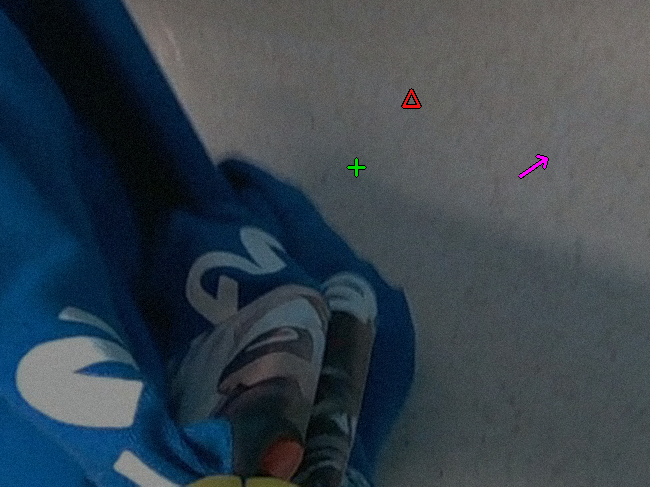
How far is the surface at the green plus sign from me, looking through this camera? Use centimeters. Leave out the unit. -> 48.9
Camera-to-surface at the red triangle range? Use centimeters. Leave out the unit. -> 52.0
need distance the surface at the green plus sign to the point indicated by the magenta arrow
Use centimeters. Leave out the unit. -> 12.1
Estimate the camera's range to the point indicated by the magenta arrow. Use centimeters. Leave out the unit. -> 45.5
